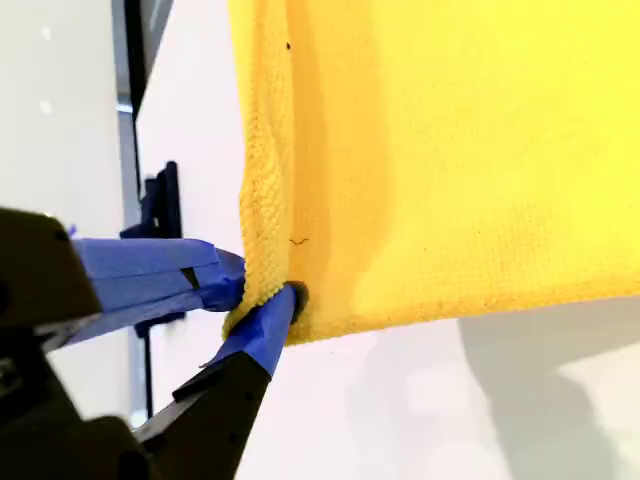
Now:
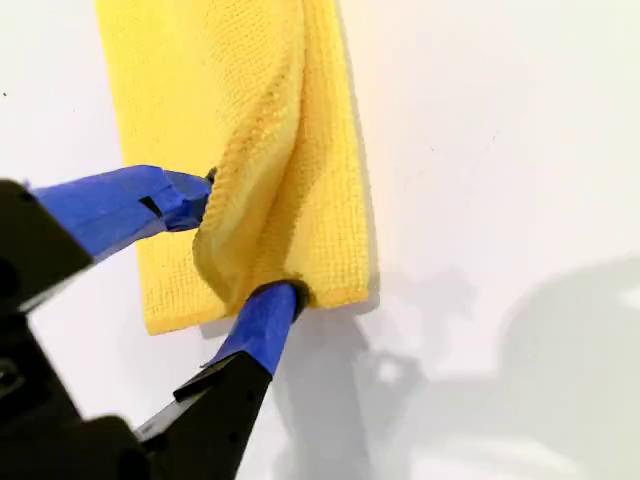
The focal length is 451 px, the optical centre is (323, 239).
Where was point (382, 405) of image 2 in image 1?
out of view
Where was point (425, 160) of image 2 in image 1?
out of view
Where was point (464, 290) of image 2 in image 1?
out of view
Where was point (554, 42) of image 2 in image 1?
out of view
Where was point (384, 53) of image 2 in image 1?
out of view
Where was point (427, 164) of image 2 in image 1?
out of view
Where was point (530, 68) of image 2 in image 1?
out of view
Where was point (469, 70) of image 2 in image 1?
out of view
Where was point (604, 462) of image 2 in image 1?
out of view
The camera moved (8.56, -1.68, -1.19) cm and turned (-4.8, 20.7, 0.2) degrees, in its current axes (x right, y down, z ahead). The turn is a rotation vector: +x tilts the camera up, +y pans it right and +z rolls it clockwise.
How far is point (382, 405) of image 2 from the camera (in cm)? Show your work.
Same point in image 1: out of view, so can't triangulate
Estimated depth ≈ 16.4 cm
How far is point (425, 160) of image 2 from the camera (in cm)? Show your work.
Same point in image 1: out of view, so can't triangulate
Estimated depth ≈ 14.8 cm
